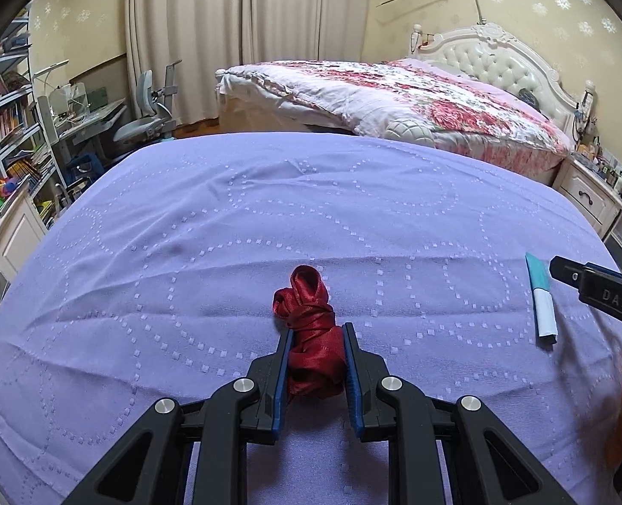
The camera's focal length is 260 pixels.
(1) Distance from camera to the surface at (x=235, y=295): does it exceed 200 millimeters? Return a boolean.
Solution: False
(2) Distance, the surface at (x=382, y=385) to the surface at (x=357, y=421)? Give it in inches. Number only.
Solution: 0.6
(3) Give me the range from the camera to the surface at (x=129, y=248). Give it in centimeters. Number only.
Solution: 17.2
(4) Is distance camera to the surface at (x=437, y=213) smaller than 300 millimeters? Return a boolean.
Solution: True
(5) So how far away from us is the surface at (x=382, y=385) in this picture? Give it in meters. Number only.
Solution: 0.072
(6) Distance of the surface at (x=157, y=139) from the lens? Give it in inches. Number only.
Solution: 64.9
